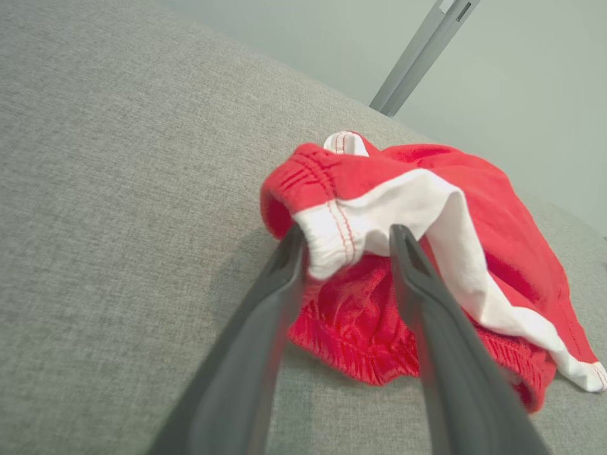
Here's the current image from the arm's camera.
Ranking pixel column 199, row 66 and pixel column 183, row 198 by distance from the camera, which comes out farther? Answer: pixel column 199, row 66
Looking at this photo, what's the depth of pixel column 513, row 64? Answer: approx. 57.4 centimetres
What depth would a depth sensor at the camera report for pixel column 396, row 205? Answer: approx. 10.6 centimetres
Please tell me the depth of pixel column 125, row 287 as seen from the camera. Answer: approx. 12.4 centimetres
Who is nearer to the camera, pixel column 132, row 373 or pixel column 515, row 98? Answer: pixel column 132, row 373
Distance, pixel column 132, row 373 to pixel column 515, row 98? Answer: approx. 81.6 centimetres
